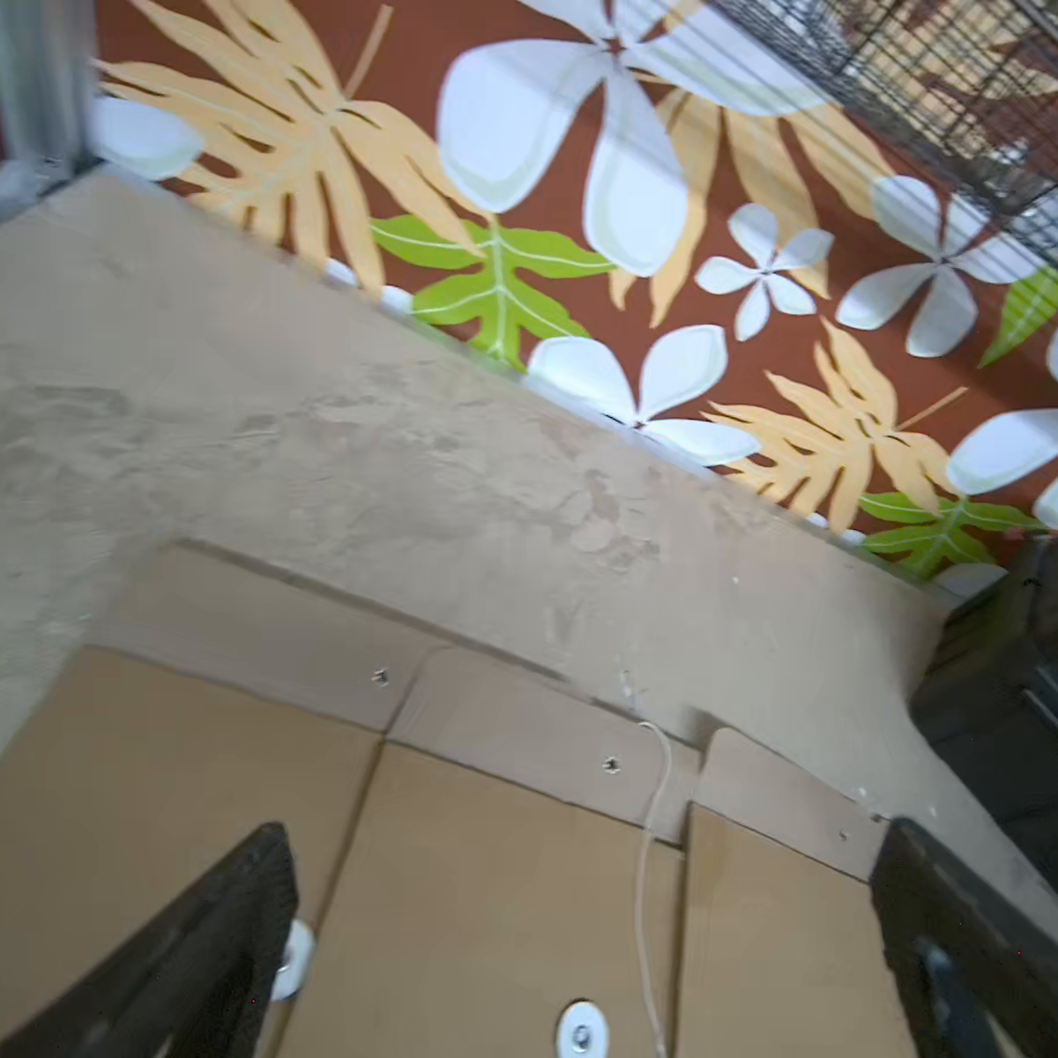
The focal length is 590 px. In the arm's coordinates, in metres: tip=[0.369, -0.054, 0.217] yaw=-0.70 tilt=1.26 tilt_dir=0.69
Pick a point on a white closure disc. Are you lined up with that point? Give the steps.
White closure disc: at (578, 1016)
Going straight down, the gripper lands at: (345, 996)
Error right in the picture ≈ 0.098 m
Error up in the picture ≈ -0.002 m
Picture right, in the arm's axes = (cos(yaw), sin(yaw)) = (cos(-0.70), sin(-0.70)) = (0.765, -0.644)
Picture up, in the arm's axes = (-sin(yaw), cos(yaw)) = (0.644, 0.765)
Move = error right × picture right + error up × picture up = 0.098 × (0.765, -0.644) + (-0.002) × (0.644, 0.765) = (0.074, -0.065) m
Target = tip + move = (0.369, -0.054) + (0.074, -0.065) = (0.443, -0.119) m
Distance to move = √(0.074² + (-0.065)²) = 0.098 m
Lined up (within 0.02 m)? 0.098 ≥ 0.02, so no
